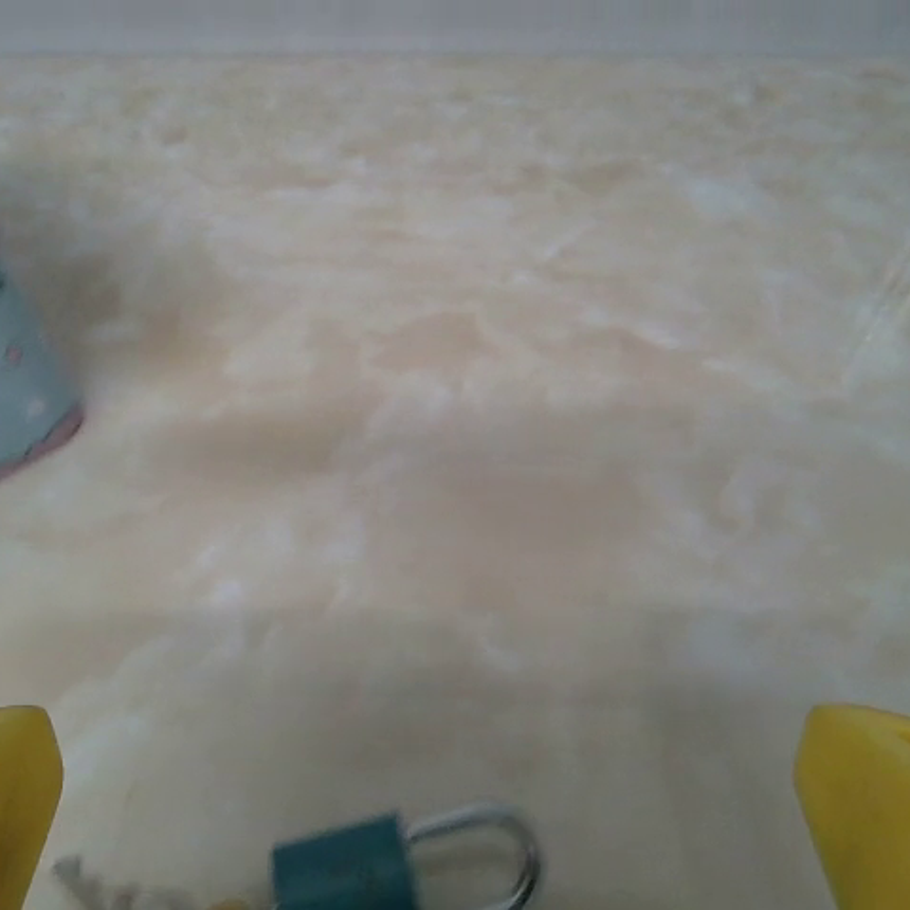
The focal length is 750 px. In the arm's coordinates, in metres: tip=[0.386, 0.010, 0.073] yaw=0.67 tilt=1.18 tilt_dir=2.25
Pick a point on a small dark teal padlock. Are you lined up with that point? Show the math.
Small dark teal padlock: at (344, 871)
Going straight down, the gripper lands at: (437, 873)
Offset right in the picture ≈ -0.017 m
Offset up in the picture ≈ -0.002 m
Picture right, in the arm's axes = (cos(yaw), sin(yaw)) = (cos(0.67), sin(0.67)) = (0.784, 0.621)
Picture up, in the arm's axes = (-sin(yaw), cos(yaw)) = (-0.621, 0.784)
Move = offset right × picture right + offset up × picture up = -0.017 × (0.784, 0.621) + (-0.002) × (-0.621, 0.784) = (-0.012, -0.012) m
New position = tip + move = (0.386, 0.010) + (-0.012, -0.012) = (0.374, -0.002) m
Distance to move = √((-0.012)² + (-0.012)²) = 0.017 m
Lined up (within 0.02 m)? 0.017 < 0.02, so yes
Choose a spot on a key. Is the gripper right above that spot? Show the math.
Key: at (91, 882)
Going straight down, the gripper lands at: (437, 873)
Offset right in the picture ≈ -0.066 m
Offset up in the picture ≈ -0.001 m
Picture right, in the arm's axes = (cos(yaw), sin(yaw)) = (cos(0.67), sin(0.67)) = (0.784, 0.621)
Picture up, in the arm's axes = (-sin(yaw), cos(yaw)) = (-0.621, 0.784)
Move = offset right × picture right + offset up × picture up = -0.066 × (0.784, 0.621) + (-0.001) × (-0.621, 0.784) = (-0.051, -0.042) m
New position = tip + move = (0.386, 0.010) + (-0.051, -0.042) = (0.335, -0.032) m
Distance to move = √((-0.051)² + (-0.042)²) = 0.066 m
Lined up (within 0.02 m)? 0.066 ≥ 0.02, so no
